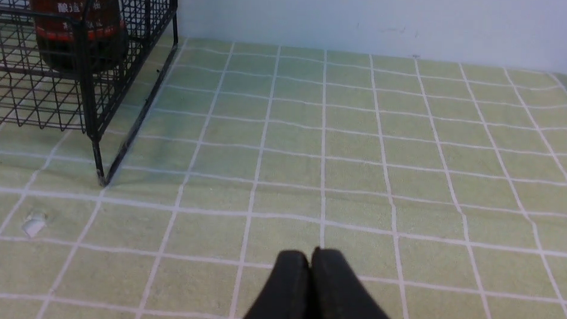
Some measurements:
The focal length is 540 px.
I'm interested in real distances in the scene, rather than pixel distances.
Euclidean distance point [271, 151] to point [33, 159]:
175 mm
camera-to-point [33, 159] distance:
399 mm
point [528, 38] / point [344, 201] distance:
317 mm
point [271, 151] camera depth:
432 mm
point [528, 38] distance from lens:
564 mm
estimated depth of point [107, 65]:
412 mm
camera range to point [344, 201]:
389 mm
